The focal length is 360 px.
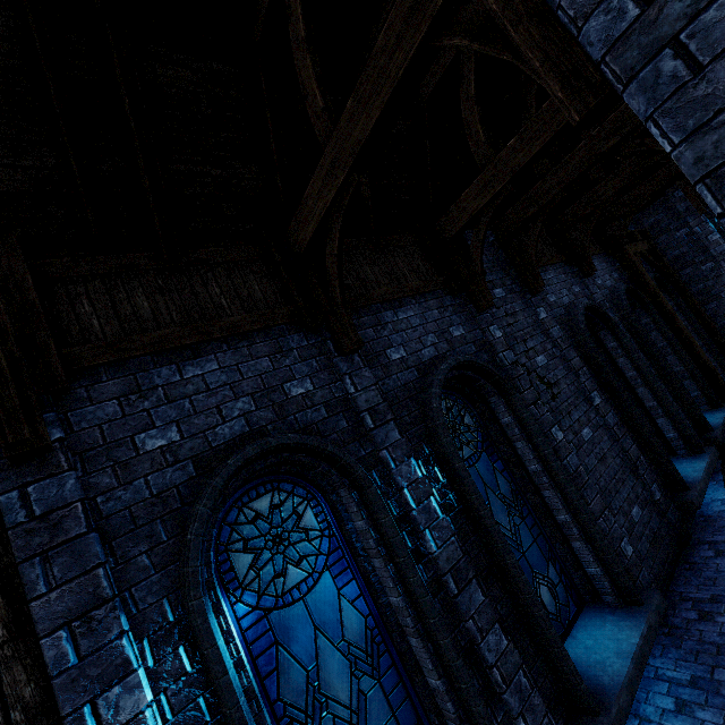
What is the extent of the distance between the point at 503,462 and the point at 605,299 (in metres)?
6.56

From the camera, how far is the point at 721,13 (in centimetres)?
151

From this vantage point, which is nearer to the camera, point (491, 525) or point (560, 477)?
point (491, 525)

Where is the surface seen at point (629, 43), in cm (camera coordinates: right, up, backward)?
(128, 153, -174)

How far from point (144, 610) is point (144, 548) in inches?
16.1

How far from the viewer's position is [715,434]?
337 inches

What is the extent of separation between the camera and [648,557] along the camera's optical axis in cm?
586

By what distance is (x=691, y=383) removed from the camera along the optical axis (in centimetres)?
1007

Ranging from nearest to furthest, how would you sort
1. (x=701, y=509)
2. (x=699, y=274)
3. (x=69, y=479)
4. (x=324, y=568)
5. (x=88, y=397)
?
(x=69, y=479) → (x=88, y=397) → (x=324, y=568) → (x=701, y=509) → (x=699, y=274)

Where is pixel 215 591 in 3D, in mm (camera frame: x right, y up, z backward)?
(-1153, -1803, -2850)

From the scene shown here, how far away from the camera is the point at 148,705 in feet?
7.92

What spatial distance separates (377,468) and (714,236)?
1587 cm

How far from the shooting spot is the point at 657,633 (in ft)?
16.9

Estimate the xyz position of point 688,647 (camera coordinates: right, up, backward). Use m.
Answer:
(4.26, -3.73, -4.75)

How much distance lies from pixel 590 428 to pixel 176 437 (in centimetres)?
675

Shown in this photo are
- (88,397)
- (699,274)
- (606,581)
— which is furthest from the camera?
(699,274)

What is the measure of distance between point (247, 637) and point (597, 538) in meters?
4.73

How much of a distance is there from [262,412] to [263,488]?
2.65 ft

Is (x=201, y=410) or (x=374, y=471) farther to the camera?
(x=374, y=471)

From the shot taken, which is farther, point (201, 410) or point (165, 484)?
point (201, 410)

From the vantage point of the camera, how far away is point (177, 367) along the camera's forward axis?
11.4ft

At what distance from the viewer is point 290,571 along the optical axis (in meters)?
3.59

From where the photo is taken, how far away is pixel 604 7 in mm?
1768
